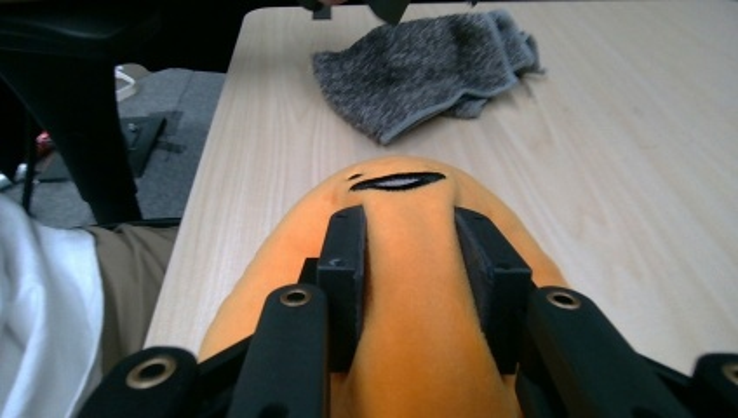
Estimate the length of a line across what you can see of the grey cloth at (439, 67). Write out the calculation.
True size ≈ 17.6 cm
Opposite edges: (328, 101), (533, 40)
Size in pixels = √((533 − 328)² + (101 − 40)²) = 214 px
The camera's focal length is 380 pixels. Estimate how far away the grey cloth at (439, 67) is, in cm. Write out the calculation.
Distance from the camera = focal length × true size / size in pixels = 380 × 17.6 / 214 = 31.3 cm
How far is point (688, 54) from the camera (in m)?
0.38
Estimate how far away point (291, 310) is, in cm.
6.5
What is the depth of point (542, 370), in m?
0.07
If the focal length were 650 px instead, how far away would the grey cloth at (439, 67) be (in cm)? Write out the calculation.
Distance from the camera = focal length × true size / size in pixels = 650 × 17.6 / 214 = 53.5 cm
